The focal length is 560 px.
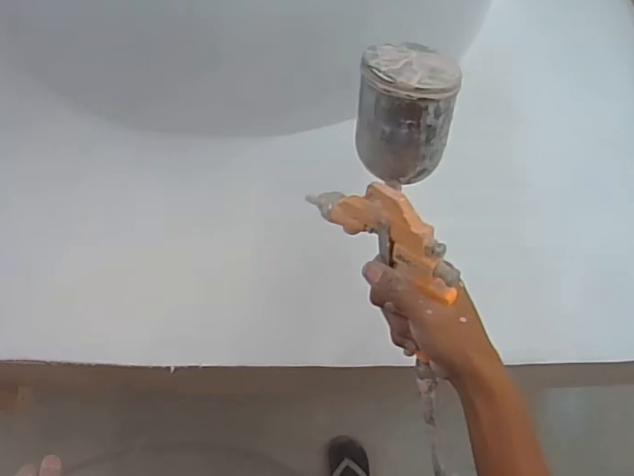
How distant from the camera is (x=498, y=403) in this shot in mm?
415

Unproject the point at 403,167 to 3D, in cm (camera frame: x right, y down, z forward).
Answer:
(7.0, -5.7, 44.1)

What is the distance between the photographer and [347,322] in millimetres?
690

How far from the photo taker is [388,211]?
0.430 meters

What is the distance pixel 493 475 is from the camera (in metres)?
0.413

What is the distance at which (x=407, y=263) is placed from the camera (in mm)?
441

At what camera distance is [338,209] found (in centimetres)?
46.8

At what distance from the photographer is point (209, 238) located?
26.33 inches

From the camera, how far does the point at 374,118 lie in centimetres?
42.5

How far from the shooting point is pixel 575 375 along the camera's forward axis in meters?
0.754

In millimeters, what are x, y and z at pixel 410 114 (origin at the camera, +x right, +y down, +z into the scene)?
(71, -93, 406)
